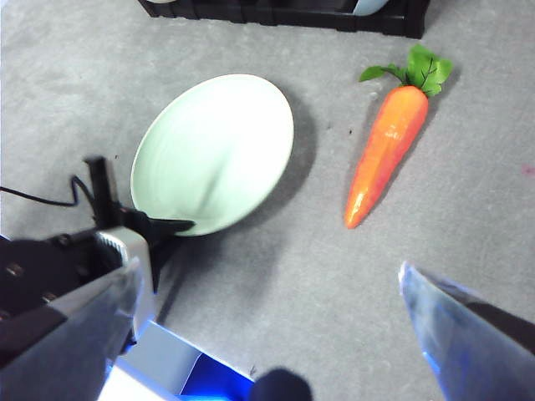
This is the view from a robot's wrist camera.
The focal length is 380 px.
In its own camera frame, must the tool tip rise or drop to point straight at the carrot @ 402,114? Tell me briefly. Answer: Up from the camera's view.
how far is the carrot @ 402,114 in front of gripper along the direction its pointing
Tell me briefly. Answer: 226mm forward.
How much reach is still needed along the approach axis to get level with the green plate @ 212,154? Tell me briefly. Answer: Around 309mm forward.
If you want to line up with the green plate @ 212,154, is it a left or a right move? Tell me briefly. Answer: From what I can see, left.
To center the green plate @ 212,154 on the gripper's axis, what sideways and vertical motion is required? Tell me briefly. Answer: It's 70mm left and 37mm down.
